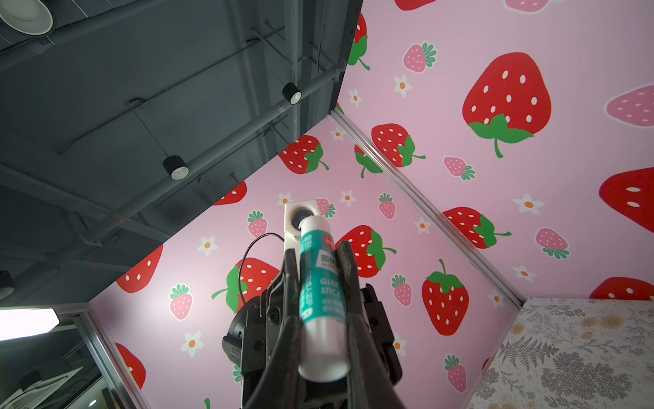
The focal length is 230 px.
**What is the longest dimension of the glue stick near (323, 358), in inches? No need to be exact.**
3 in

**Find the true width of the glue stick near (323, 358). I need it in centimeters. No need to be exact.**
2 cm

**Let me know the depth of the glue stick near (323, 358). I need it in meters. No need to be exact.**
0.08 m

